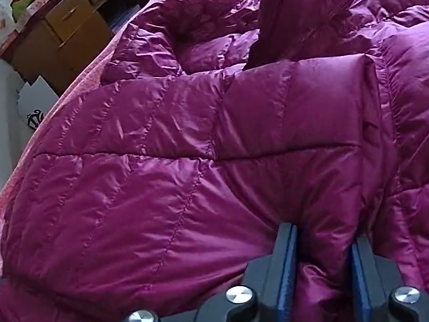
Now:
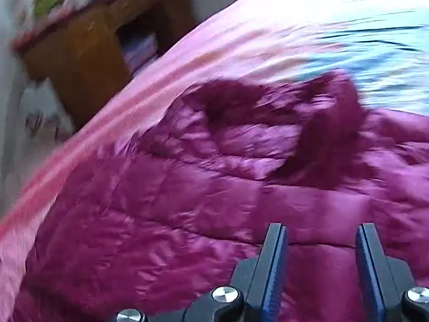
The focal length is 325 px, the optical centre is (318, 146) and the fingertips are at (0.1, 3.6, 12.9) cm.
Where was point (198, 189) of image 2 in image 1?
[148, 101]
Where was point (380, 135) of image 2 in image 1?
[373, 8]
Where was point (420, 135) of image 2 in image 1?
out of view
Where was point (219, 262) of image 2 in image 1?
[177, 186]
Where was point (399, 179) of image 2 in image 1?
[403, 40]
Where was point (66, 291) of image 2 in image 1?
[25, 264]
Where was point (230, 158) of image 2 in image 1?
[196, 73]
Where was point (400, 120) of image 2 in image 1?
out of view
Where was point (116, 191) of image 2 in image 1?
[67, 132]
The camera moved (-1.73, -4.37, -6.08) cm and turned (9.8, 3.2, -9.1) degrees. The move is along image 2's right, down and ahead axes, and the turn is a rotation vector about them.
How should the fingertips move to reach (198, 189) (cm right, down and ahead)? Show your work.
Same point in image 1: (148, 101)
Lens distortion: too large to triangulate
Depth ~ 23.2 cm
Right of the camera ~ -9.1 cm
Down from the camera ~ 3.3 cm
From the fingertips = (right, down, depth) - fingertips = (-9.1, 3.3, 23.2) - (0.1, 3.6, 12.9) = (-9.2, -0.3, 10.3) cm
Would closing now pinch that exact spot? no
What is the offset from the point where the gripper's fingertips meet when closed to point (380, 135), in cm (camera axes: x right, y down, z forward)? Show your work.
Same point in image 1: (373, 8)
Lens distortion: too large to triangulate
Depth ~ 28.7 cm
Right of the camera = (x - centre x) * depth / focal length = (380 - 318) * 28.7 / 325 = 5.5 cm
Down from the camera = (y - centre y) * depth / focal length = (135 - 146) * 28.7 / 325 = -1.0 cm
From the fingertips = (right, down, depth) - fingertips = (5.5, -1.0, 28.7) - (0.1, 3.6, 12.9) = (5.4, -4.6, 15.8) cm
Would closing now pinch that exact spot? no
